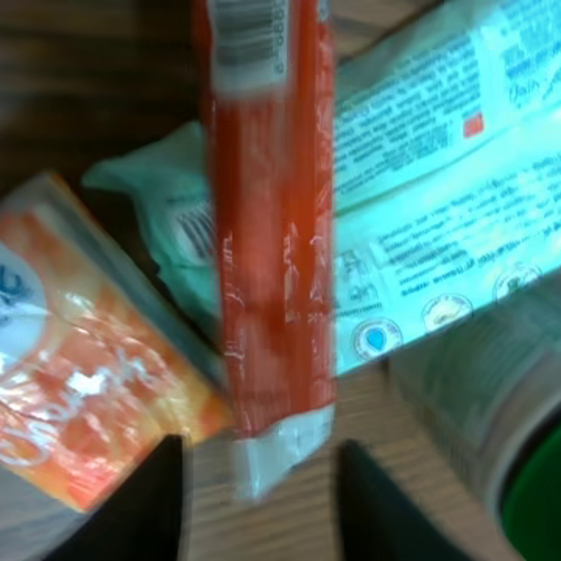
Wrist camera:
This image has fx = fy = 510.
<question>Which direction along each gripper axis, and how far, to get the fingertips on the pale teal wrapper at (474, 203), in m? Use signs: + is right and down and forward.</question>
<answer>[0.050, -0.037, 0.046]</answer>
